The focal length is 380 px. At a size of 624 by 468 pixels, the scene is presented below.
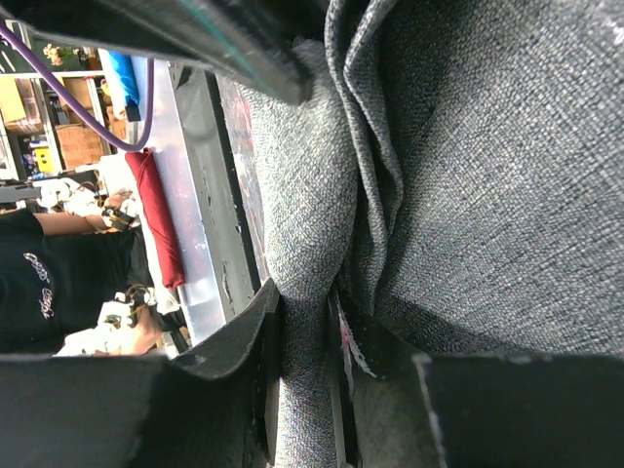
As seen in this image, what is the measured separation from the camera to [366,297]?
132 millimetres

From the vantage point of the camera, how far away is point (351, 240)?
5.01 inches

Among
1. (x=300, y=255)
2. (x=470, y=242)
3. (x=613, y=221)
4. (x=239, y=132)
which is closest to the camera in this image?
(x=613, y=221)

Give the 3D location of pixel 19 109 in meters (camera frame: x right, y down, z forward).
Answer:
(-2.389, -1.031, 3.104)

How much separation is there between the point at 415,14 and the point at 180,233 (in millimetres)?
530

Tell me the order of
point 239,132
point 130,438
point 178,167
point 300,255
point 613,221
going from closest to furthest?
1. point 130,438
2. point 613,221
3. point 300,255
4. point 239,132
5. point 178,167

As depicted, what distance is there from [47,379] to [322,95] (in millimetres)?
88

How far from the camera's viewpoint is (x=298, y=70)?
0.093 m

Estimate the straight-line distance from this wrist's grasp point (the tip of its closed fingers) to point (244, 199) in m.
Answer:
0.125

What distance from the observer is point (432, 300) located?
11.2cm

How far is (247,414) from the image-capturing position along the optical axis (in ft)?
0.252

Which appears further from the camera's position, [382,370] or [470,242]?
[470,242]

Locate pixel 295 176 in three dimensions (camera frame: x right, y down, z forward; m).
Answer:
(-0.004, -0.017, 0.111)

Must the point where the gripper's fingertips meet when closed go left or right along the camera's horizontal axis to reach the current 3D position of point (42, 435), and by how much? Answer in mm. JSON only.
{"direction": "left", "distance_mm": 19}

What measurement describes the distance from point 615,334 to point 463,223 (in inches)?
1.50

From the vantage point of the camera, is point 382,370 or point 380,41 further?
point 380,41

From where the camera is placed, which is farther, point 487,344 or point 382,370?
point 487,344

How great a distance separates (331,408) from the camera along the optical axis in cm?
13.4

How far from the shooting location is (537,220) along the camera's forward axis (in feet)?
0.254

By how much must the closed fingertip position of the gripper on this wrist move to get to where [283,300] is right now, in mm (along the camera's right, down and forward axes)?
(-7, 1, -25)

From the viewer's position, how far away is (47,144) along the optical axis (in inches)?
125.96

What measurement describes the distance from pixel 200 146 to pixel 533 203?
0.300m

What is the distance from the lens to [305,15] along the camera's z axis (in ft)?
0.297

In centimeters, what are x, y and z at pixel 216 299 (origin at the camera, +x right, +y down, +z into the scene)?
(-10.2, 7.1, 41.5)

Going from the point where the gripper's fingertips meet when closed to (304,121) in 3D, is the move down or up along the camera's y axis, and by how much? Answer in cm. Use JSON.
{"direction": "up", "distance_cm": 5.2}
